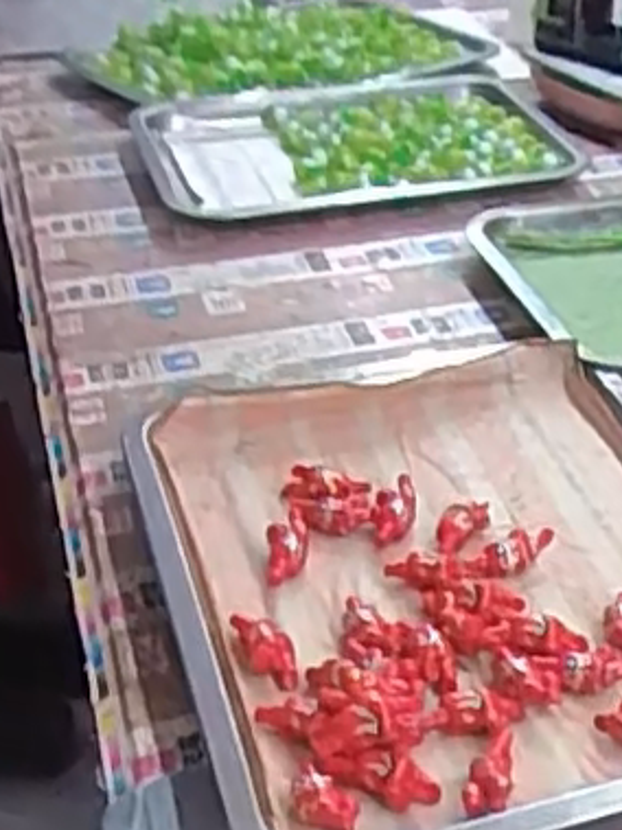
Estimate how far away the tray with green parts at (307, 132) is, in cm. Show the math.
Edge pixels: (145, 169), (560, 129)
Physical size ≈ 34.1 cm
Apparent size = √((560 - 145)² + (169 - 129)²) = 417 px
Focal length ≈ 1260 px
Distance from the camera = focal length × physical size / apparent size = 1260 × 34.1 / 417 = 103.0 cm
